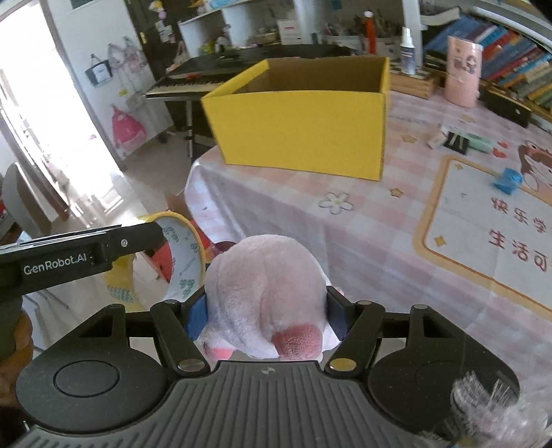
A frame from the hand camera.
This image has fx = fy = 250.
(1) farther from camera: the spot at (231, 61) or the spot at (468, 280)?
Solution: spot at (231, 61)
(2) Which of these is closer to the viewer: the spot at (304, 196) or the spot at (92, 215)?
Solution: spot at (304, 196)
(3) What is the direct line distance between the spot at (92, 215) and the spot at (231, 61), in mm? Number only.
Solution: 1810
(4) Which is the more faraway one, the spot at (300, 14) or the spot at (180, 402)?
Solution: spot at (300, 14)
